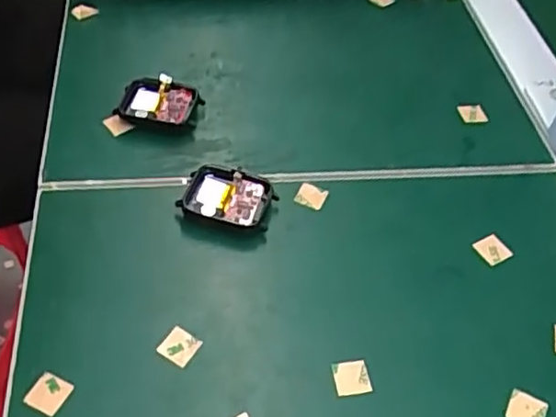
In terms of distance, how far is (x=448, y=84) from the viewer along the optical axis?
1.388ft

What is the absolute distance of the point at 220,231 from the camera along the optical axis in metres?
0.33

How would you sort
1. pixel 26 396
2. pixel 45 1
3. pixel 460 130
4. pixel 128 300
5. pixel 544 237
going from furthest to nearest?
pixel 45 1 > pixel 460 130 > pixel 544 237 > pixel 128 300 > pixel 26 396

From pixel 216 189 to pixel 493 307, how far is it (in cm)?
15.2

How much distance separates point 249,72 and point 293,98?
0.04 m

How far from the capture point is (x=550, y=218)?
35.5 cm

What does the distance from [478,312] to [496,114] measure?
0.502ft

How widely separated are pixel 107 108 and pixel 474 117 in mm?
228

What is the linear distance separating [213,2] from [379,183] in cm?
20.5

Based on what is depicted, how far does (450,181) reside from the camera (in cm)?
36.6

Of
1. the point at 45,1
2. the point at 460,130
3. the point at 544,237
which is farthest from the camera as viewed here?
the point at 45,1

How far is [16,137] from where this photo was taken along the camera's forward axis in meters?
0.56

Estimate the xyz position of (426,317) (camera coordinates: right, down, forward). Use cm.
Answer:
(7.2, 5.2, 30.8)

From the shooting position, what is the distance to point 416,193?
359 millimetres

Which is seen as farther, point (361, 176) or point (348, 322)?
point (361, 176)

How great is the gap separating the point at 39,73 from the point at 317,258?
400 millimetres

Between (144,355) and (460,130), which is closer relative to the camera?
(144,355)

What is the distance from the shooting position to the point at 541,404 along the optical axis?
0.28m

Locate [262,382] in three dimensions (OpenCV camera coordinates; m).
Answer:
(-0.007, 0.077, 0.280)

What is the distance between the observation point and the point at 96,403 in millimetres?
267

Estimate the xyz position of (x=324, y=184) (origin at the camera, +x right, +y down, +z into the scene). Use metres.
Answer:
(0.026, -0.014, 0.354)

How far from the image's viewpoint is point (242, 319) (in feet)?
0.98
